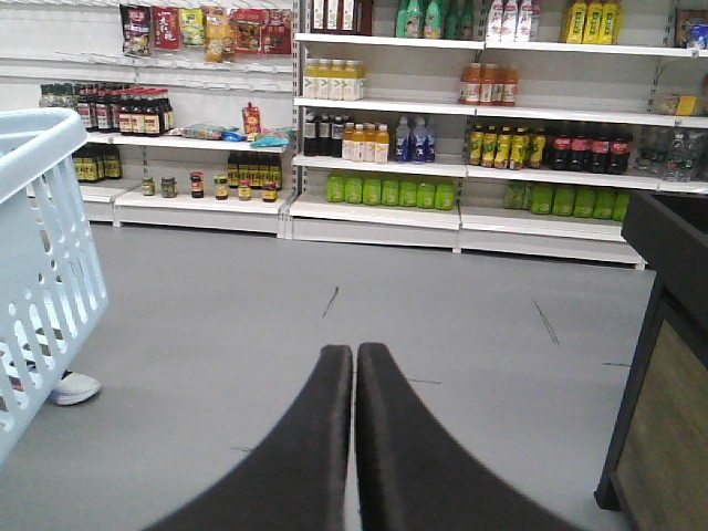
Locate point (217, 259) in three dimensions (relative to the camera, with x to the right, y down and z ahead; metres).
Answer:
(-0.632, 0.047, 2.604)

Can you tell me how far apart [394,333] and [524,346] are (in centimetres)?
46.8

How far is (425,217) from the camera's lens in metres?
2.835

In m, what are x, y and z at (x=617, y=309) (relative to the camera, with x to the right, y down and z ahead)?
(1.109, 0.247, 2.279)

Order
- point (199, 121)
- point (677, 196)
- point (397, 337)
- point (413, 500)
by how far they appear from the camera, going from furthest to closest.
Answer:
point (199, 121)
point (397, 337)
point (677, 196)
point (413, 500)

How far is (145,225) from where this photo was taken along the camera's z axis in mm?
2997

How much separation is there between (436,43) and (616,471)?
195.9 cm

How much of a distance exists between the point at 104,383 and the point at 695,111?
9.090 feet

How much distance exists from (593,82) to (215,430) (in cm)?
243.8

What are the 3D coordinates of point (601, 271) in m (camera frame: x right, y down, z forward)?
(1.212, 0.106, 2.652)

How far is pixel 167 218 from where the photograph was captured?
2928mm

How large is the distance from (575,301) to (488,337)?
559 millimetres

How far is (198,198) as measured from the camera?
9.826ft

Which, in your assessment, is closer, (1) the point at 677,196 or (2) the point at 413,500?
(2) the point at 413,500

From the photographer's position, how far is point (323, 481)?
0.068 metres

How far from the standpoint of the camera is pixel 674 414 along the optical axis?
3.300 feet

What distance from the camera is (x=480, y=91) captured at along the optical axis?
8.838ft

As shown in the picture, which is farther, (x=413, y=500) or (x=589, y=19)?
(x=589, y=19)

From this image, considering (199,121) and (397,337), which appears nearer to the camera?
(397,337)

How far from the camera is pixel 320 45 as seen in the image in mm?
2859

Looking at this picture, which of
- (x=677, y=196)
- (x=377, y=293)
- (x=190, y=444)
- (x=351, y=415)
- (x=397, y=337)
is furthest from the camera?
(x=377, y=293)

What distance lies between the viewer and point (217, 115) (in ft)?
10.238

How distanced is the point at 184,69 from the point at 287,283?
57.53 inches
